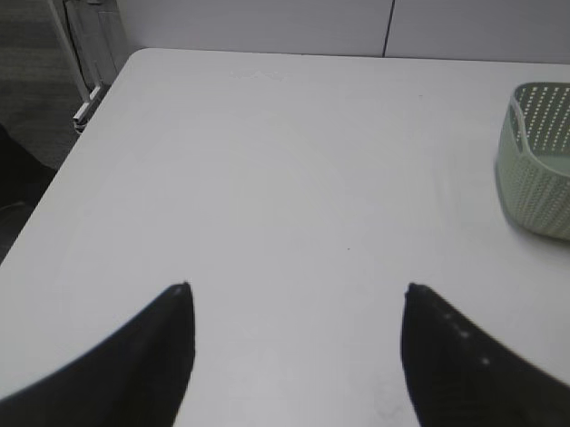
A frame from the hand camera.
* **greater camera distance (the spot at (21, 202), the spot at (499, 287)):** The spot at (21, 202)
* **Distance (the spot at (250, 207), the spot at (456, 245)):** 21.3 cm
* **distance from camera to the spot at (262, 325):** 38.7 cm
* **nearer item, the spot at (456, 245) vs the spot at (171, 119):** The spot at (456, 245)
